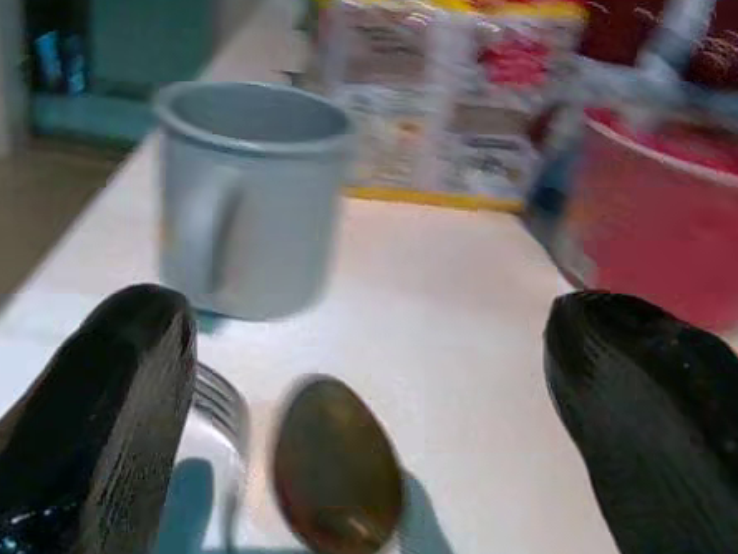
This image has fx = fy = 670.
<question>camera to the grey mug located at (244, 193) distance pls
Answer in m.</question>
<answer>0.240 m</answer>
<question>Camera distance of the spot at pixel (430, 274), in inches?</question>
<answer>13.1 in</answer>
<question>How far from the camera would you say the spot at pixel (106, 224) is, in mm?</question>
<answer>317 mm</answer>
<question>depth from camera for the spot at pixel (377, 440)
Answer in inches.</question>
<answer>8.3 in</answer>
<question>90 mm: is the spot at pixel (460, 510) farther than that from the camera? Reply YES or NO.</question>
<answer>YES</answer>
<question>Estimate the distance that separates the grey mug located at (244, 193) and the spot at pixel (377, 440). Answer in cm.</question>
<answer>9.8 cm</answer>
